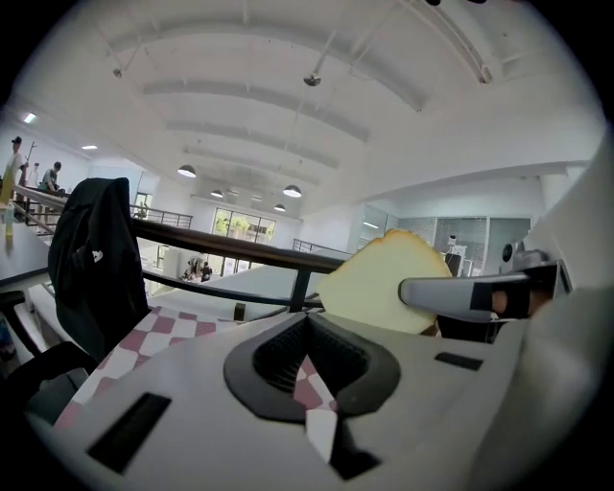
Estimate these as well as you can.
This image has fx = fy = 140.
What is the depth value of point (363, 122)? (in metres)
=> 2.231 m
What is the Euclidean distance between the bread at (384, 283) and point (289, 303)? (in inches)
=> 21.7 in
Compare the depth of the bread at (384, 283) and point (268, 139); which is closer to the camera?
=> The bread at (384, 283)
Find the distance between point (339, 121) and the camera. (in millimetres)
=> 2384 mm
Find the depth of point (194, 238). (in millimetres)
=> 460 mm
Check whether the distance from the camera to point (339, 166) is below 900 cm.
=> Yes
